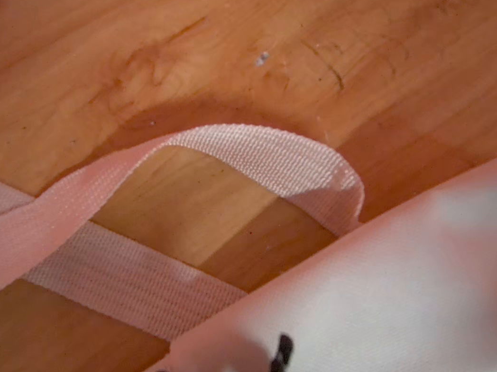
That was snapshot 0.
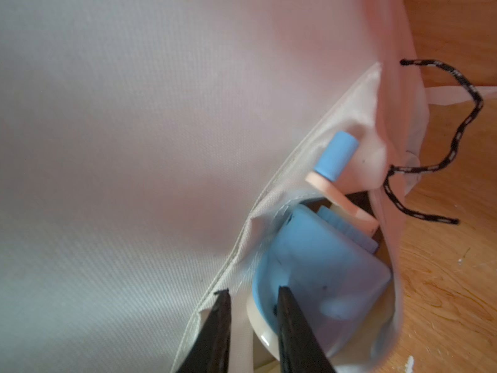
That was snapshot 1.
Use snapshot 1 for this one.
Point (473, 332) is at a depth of 194 millimetres.
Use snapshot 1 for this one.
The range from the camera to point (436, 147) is 237 millimetres.
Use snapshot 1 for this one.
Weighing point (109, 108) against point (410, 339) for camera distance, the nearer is point (109, 108).
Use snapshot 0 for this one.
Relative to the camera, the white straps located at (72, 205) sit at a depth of 113 millimetres.
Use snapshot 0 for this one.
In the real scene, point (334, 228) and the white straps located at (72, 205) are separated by 102 millimetres, point to point.
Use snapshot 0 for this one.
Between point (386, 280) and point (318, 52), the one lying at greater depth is point (318, 52).
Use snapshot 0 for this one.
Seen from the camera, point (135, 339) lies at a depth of 108 millimetres.
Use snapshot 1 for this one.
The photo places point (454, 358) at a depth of 196 millimetres.
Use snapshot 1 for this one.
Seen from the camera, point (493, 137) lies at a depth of 219 millimetres.
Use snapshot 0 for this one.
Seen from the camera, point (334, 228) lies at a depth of 131 millimetres.
